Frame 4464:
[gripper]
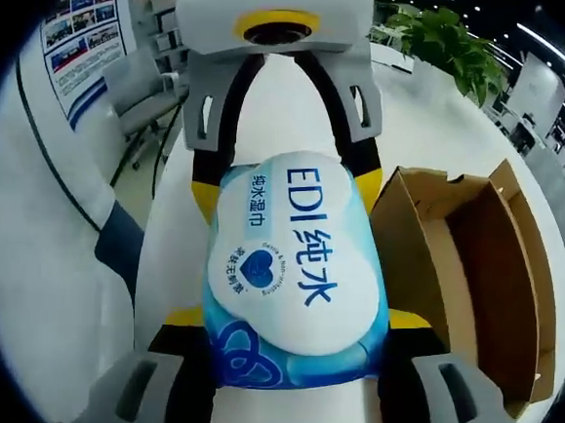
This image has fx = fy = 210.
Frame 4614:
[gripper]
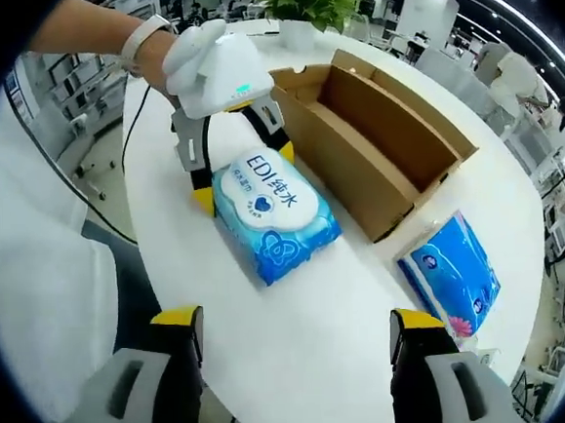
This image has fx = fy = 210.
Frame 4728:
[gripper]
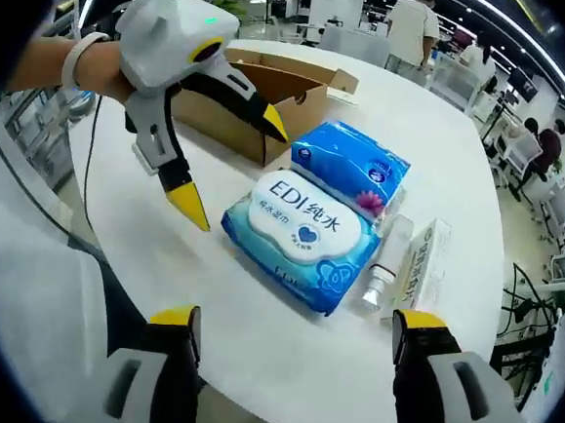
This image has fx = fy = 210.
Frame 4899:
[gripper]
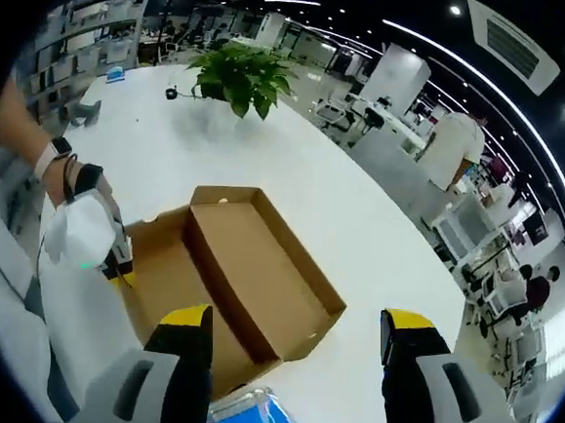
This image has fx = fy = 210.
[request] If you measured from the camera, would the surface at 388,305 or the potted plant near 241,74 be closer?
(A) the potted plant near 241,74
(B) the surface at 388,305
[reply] (B) the surface at 388,305
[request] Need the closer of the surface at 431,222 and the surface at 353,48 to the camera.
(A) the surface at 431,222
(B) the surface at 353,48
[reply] (A) the surface at 431,222
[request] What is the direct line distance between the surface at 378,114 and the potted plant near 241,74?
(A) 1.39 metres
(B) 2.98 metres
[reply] (B) 2.98 metres
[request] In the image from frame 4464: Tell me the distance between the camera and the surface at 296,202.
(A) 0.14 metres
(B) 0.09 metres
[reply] (B) 0.09 metres
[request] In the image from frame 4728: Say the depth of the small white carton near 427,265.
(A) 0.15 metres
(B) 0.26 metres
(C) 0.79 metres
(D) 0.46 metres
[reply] (A) 0.15 metres
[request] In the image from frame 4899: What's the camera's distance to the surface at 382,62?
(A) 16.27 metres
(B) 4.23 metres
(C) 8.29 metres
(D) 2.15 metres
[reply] (B) 4.23 metres
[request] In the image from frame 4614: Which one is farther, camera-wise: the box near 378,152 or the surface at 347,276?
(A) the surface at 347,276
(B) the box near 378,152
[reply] (B) the box near 378,152
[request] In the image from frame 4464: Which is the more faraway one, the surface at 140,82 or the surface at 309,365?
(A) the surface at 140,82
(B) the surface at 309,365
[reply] (A) the surface at 140,82
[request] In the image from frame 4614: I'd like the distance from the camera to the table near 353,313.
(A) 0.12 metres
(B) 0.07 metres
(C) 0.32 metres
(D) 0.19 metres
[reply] (D) 0.19 metres
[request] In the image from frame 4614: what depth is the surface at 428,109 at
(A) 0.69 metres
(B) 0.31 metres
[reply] (B) 0.31 metres
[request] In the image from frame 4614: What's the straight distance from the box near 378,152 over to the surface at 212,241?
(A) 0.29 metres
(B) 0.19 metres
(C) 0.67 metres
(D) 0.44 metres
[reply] (A) 0.29 metres
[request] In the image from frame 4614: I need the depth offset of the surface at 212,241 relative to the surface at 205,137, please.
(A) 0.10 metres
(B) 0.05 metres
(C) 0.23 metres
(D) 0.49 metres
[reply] (B) 0.05 metres
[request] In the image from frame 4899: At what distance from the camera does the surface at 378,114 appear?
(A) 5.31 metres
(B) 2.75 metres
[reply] (B) 2.75 metres
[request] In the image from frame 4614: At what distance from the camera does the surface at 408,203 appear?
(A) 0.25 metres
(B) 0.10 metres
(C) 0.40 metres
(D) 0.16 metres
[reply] (D) 0.16 metres
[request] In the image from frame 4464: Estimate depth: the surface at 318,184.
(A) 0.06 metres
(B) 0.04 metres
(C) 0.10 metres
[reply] (C) 0.10 metres
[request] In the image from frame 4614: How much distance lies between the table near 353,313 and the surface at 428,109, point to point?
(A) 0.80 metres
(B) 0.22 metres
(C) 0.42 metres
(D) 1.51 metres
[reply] (C) 0.42 metres
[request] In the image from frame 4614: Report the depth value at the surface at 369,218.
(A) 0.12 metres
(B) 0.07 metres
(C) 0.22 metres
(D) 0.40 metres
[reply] (C) 0.22 metres
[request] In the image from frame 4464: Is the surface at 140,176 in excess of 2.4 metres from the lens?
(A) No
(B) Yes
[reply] (A) No
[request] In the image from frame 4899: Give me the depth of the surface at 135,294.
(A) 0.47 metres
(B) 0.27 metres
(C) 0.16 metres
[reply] (B) 0.27 metres
